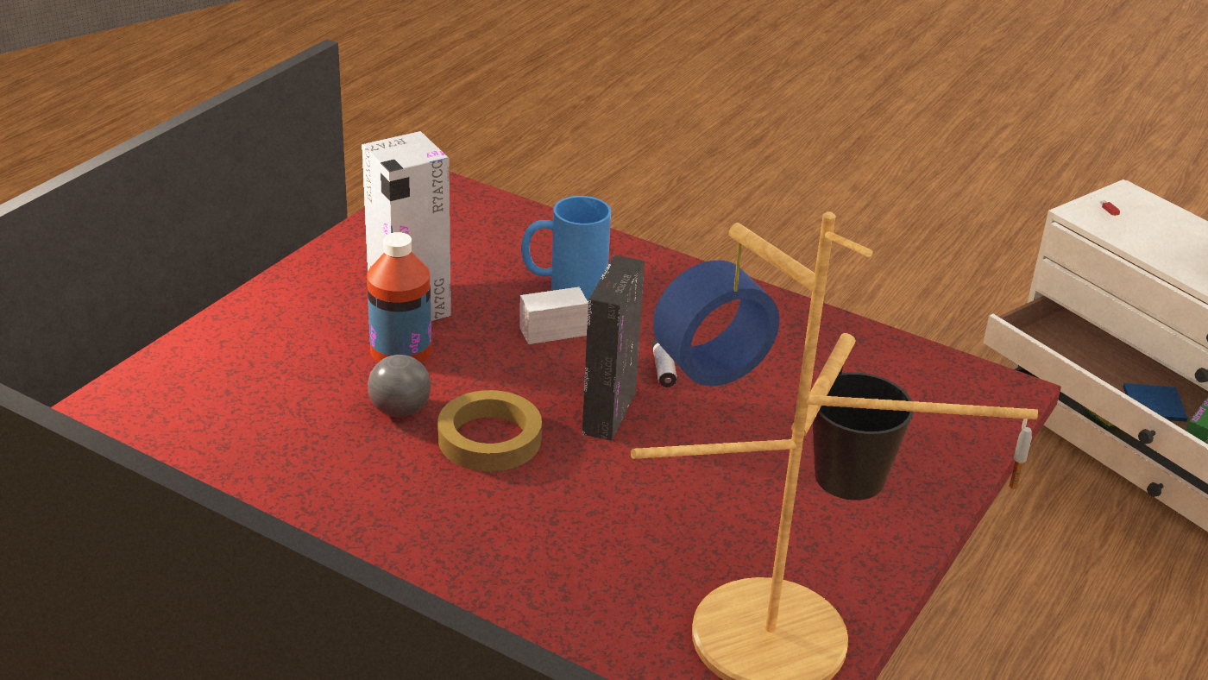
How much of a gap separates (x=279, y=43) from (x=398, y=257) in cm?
307.8

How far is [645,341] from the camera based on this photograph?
185.0cm

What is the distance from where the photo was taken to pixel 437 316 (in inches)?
73.38

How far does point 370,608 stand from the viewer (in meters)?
1.129

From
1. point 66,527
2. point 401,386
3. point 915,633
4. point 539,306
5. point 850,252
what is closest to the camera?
point 66,527

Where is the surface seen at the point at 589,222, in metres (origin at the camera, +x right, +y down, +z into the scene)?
(-0.017, -0.140, 1.911)

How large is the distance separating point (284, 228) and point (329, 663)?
1.119 m

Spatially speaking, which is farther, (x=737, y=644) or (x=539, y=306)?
(x=539, y=306)

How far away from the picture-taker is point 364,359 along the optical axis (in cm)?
179.6

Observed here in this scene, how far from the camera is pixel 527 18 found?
485.1 cm

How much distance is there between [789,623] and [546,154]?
9.182 ft

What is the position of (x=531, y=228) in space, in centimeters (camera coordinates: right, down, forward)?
(-8.5, -13.0, 187.4)

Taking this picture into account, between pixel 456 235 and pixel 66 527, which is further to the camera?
pixel 456 235

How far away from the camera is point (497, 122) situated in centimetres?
427.9

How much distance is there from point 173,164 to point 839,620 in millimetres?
1018

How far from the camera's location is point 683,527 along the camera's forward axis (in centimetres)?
158.5

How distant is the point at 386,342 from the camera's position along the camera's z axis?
1769mm
